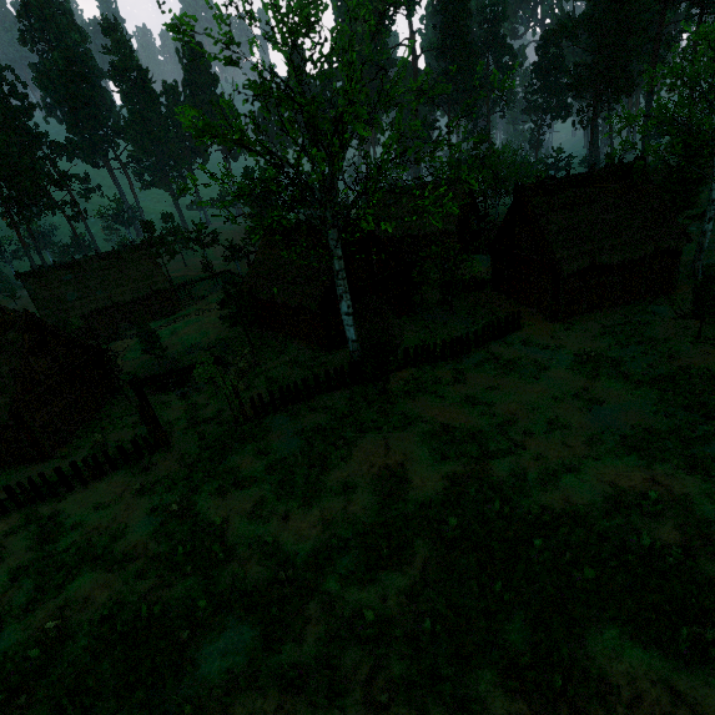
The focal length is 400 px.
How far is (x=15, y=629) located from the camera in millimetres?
10796

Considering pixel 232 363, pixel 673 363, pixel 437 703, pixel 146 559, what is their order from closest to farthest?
pixel 437 703, pixel 146 559, pixel 673 363, pixel 232 363

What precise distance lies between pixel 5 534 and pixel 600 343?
28624 mm

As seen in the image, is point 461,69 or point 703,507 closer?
point 703,507

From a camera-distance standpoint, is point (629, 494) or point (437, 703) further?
point (629, 494)

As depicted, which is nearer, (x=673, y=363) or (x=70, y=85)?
(x=673, y=363)

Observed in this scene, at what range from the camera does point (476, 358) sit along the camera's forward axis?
22805mm

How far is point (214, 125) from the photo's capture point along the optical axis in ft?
46.7

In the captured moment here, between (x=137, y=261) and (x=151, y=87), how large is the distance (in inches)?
1661

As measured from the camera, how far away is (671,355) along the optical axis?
764 inches

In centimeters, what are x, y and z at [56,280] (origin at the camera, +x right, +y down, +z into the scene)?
(-3076, -779, 4105)

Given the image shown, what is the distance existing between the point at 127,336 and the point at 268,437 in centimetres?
3104

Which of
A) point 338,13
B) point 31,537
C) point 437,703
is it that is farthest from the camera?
point 338,13

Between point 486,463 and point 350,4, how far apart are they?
56.4ft

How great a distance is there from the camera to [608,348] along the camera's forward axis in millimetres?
21039

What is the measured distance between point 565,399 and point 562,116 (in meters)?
68.9

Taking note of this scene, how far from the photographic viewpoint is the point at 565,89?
6207cm

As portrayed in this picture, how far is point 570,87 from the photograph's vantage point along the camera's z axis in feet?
214

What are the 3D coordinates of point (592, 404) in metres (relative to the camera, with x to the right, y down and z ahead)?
(10.06, 2.08, 17.10)

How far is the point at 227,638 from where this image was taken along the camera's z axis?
9.43 metres

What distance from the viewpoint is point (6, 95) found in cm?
5934

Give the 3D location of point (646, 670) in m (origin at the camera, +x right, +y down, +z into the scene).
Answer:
(5.44, 5.91, 7.31)

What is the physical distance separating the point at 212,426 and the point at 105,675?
11.2 meters
